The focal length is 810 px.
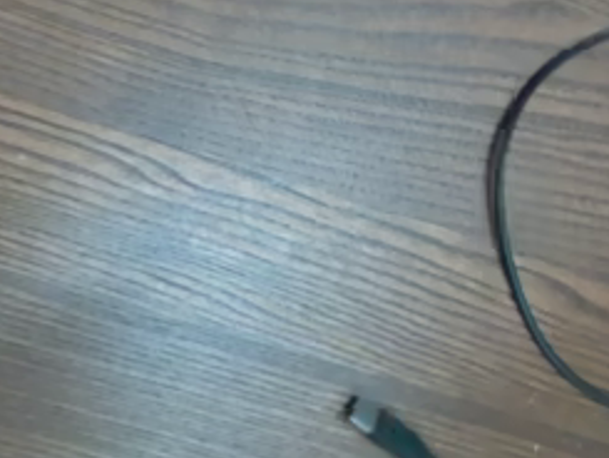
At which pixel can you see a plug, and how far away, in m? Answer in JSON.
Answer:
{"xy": [379, 424], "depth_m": 0.377}

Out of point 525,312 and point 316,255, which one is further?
point 525,312

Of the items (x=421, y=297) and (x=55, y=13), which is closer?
(x=55, y=13)

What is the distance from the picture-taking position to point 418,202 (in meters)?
0.389

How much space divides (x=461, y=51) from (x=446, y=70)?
0.039 feet

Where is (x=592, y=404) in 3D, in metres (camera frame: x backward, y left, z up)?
(-0.413, -0.136, -0.085)

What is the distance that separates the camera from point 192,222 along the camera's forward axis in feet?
1.167

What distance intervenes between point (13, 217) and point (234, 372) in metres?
0.118

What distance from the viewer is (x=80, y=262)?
339 mm

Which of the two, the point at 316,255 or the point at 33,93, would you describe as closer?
the point at 33,93

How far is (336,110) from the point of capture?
0.379 metres

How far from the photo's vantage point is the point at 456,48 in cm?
39.9

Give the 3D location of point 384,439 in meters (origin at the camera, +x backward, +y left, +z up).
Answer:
(-0.377, -0.036, -0.097)

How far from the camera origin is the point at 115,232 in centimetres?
34.5

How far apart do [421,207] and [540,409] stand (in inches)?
4.45

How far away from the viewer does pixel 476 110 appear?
0.401 metres

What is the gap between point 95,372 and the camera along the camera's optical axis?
339 millimetres

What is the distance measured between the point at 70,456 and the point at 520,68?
274 millimetres
